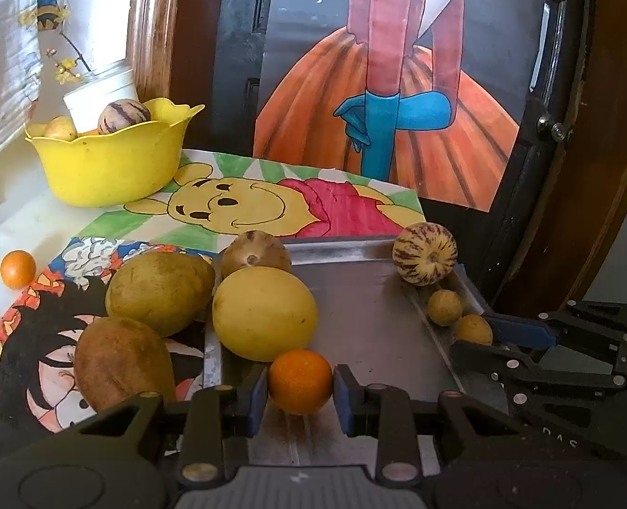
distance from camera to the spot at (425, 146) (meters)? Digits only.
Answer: 0.707
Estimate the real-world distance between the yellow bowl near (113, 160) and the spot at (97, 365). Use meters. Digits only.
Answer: 0.234
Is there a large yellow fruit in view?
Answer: yes
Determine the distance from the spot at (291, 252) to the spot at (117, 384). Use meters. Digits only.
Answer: 0.184
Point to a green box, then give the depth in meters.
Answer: green box not found
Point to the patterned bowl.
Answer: not found
